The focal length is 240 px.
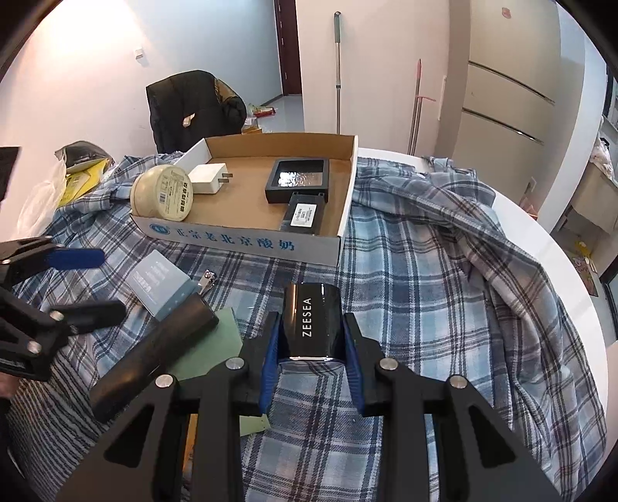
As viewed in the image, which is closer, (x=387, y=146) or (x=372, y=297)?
(x=372, y=297)

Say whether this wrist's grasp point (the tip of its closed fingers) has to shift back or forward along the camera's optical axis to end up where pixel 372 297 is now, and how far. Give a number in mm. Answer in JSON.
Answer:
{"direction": "forward", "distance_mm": 52}

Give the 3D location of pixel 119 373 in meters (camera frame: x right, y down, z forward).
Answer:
(-0.142, 0.087, 0.121)

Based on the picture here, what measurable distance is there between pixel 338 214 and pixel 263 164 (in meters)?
0.149

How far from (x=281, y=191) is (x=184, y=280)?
0.136m

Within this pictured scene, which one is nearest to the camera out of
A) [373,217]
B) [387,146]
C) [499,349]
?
[499,349]

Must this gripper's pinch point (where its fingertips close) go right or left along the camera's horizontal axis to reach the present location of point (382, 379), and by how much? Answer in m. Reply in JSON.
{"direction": "right", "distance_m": 0.025}

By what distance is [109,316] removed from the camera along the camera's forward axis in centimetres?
10.3

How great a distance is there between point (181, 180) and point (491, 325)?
347 millimetres

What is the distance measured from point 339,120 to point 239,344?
1.632 metres

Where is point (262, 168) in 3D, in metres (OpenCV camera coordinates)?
(-0.064, -0.125, 0.311)

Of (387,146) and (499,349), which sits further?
(387,146)

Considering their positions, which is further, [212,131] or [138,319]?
[212,131]

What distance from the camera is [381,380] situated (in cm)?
7.2

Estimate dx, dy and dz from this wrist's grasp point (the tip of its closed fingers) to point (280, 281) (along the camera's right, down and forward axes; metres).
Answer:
(-0.024, -0.017, 0.071)

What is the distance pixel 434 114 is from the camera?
45.60 inches

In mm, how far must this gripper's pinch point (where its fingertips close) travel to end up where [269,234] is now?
85

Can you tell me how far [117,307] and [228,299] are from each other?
0.096 metres

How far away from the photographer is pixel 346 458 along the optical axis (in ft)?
0.352

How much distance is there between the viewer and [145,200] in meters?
0.202

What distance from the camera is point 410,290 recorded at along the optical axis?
0.186 meters

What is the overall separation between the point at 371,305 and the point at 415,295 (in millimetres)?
42

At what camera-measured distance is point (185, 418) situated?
6.2cm

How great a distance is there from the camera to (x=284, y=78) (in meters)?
3.339

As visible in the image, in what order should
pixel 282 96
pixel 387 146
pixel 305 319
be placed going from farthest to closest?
pixel 282 96, pixel 387 146, pixel 305 319

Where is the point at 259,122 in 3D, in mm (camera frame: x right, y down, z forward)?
(-606, -1697, 2594)

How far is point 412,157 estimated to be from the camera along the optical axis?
0.345 meters
